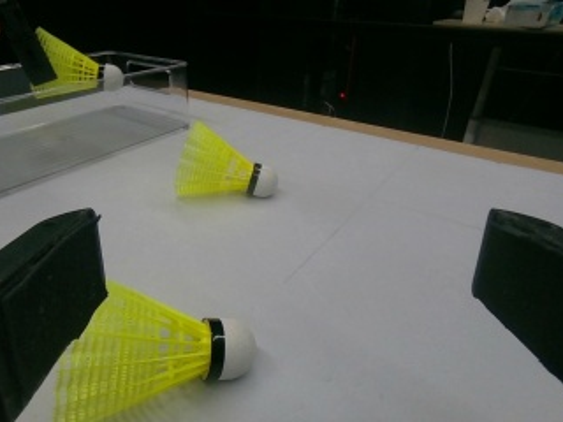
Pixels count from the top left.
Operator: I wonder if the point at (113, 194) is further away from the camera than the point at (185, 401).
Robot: Yes
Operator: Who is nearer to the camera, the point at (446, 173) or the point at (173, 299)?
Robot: The point at (173, 299), by the look of it.
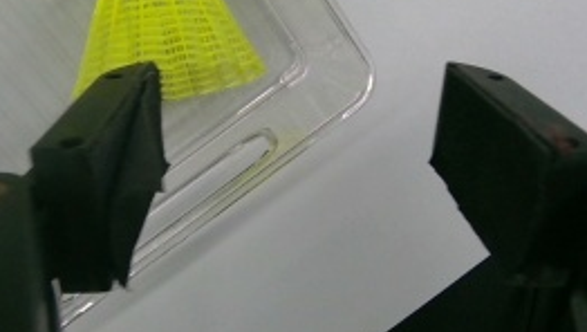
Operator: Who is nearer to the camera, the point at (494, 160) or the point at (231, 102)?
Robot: The point at (494, 160), by the look of it.
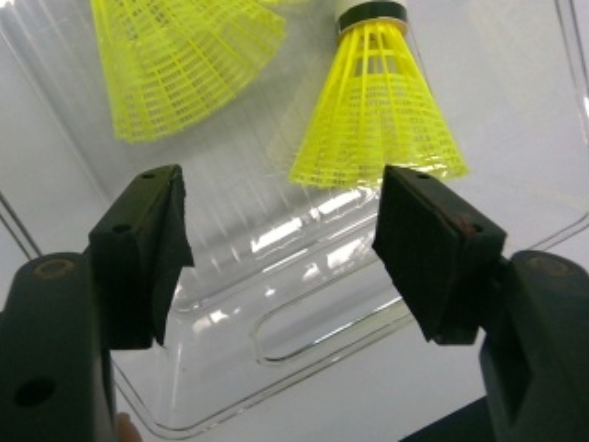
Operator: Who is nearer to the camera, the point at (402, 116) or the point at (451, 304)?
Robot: The point at (451, 304), by the look of it.
